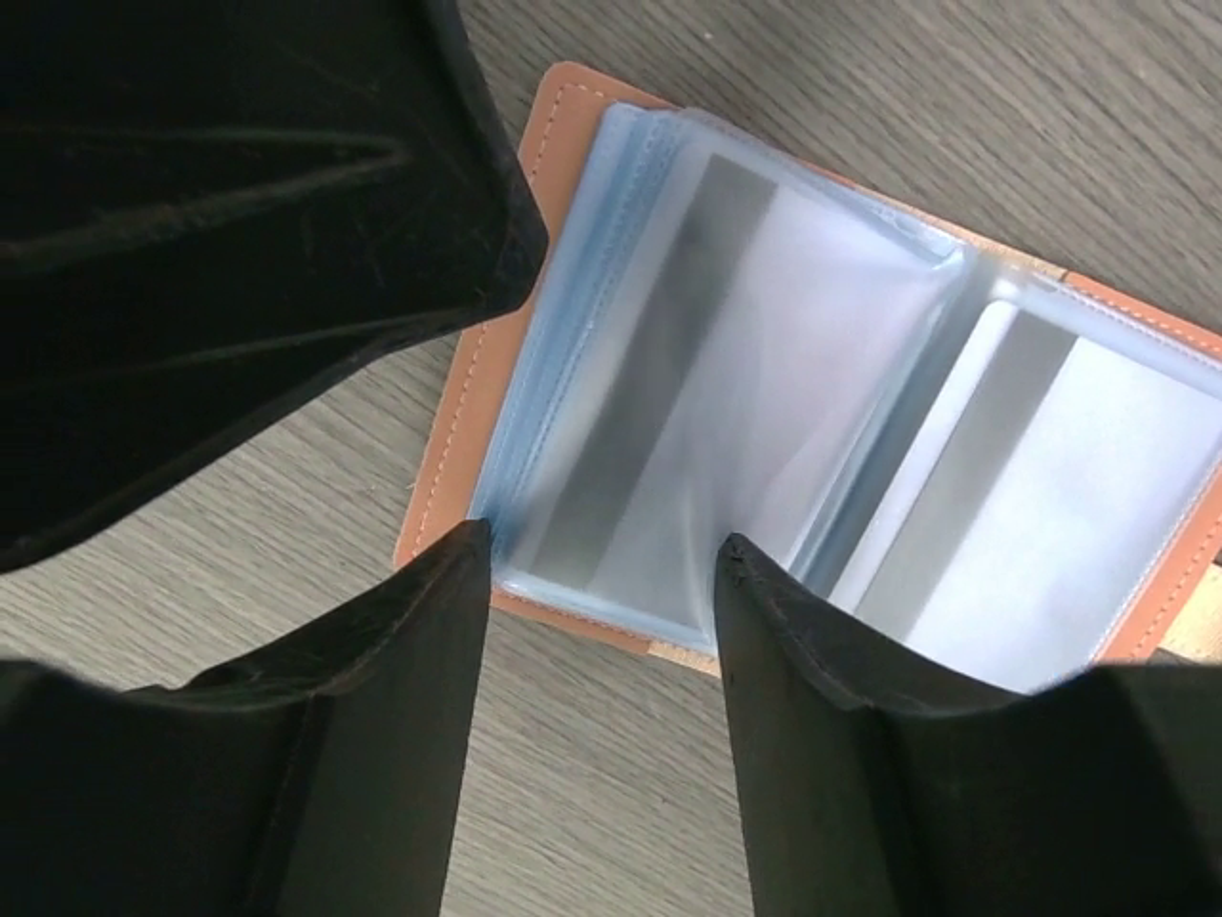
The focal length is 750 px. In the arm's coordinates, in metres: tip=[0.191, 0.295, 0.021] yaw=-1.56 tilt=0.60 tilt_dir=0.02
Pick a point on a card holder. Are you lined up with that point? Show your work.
Card holder: pixel (760, 354)
Spot straight below the gripper: (599, 546)
Error right in the image ≈ 0.029 m
Error up in the image ≈ 0.039 m
Image right, in the arm's axes = (cos(yaw), sin(yaw)) = (cos(-1.56), sin(-1.56)) = (0.011, -1.000)
Image up, in the arm's axes = (-sin(yaw), cos(yaw)) = (1.000, 0.011)
Move = error right × image right + error up × image up = 0.029 × (0.011, -1.000) + 0.039 × (1.000, 0.011) = (0.039, -0.029) m
Goal = tip + move = (0.191, 0.295) + (0.039, -0.029) = (0.230, 0.266) m
Distance to move = √(0.039² + (-0.029)²) = 0.049 m
Lined up (within 0.02 m)? 0.049 ≥ 0.02, so no
